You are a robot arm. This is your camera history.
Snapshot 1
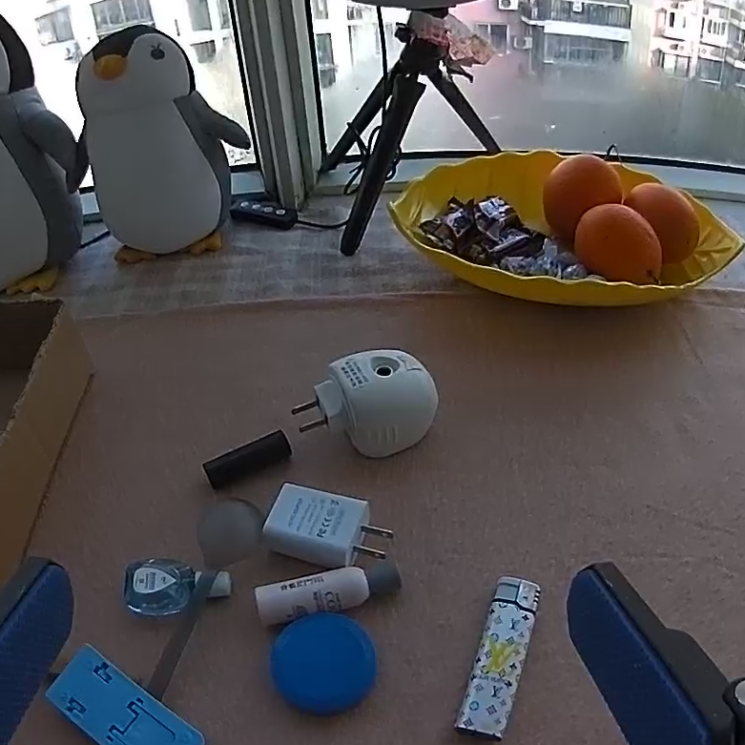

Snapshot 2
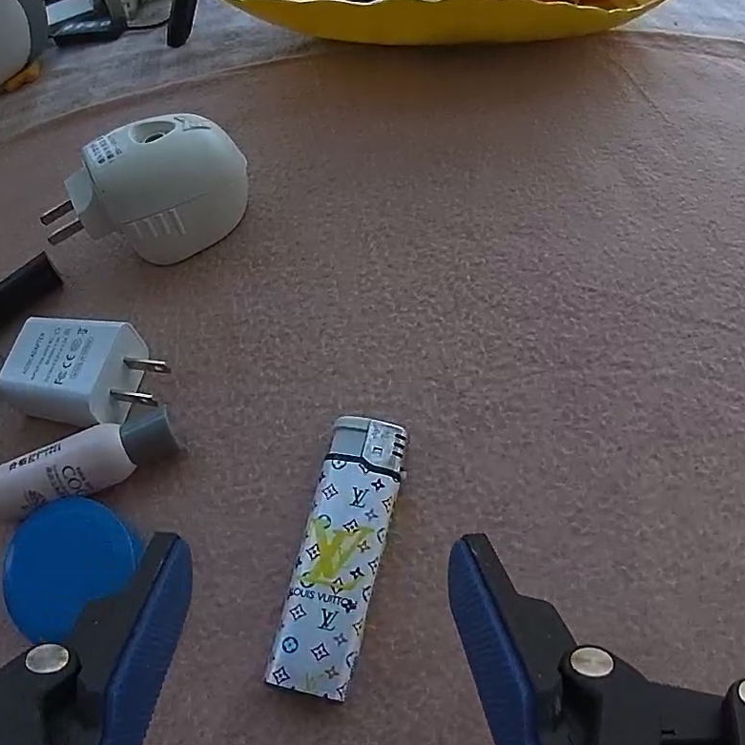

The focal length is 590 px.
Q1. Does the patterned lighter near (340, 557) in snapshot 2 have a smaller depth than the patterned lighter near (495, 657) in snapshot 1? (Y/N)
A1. Y

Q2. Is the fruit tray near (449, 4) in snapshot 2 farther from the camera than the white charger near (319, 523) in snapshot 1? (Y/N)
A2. N

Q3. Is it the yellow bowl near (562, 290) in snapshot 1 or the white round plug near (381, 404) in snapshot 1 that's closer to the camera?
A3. white round plug

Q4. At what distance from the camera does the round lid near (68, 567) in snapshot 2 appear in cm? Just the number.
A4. 16.2

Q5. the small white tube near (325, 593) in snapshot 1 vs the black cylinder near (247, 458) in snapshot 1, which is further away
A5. black cylinder

